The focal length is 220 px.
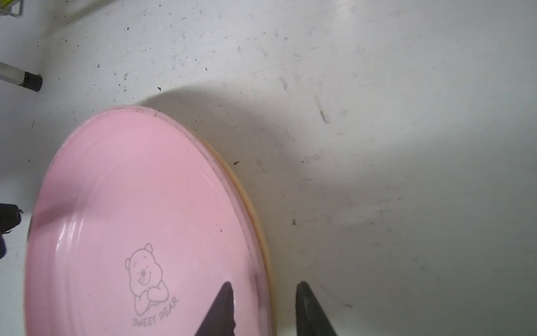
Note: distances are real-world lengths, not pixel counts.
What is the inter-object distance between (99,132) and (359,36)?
6.53 inches

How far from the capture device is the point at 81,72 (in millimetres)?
199

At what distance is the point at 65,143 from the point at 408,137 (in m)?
0.21

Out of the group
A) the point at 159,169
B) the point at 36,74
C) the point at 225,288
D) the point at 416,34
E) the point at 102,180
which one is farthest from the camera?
the point at 36,74

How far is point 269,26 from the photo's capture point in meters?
0.14

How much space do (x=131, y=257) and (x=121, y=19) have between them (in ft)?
0.60

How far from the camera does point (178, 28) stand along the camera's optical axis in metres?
0.16

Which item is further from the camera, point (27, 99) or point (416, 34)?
point (27, 99)

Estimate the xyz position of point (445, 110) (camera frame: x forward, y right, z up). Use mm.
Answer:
(102, 82, 25)

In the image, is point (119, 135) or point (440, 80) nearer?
point (440, 80)

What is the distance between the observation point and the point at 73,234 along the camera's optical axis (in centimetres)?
16.5

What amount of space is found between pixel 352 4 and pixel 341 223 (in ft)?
0.36

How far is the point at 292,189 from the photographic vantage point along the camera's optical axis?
0.12 m

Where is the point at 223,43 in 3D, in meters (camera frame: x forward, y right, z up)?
(0.146, -0.030, 0.078)

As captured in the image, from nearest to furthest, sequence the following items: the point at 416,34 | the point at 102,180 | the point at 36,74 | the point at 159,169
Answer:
the point at 416,34 → the point at 159,169 → the point at 102,180 → the point at 36,74

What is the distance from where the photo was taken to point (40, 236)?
0.524 ft

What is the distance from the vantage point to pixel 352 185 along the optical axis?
0.11m

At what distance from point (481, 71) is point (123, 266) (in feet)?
0.74

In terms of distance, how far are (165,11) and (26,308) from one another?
0.23m

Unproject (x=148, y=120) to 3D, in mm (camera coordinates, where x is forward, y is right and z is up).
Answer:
(125, -70, 26)

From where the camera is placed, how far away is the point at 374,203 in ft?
0.36

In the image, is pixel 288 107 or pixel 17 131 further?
pixel 17 131

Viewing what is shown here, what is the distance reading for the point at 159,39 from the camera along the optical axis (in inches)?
6.58
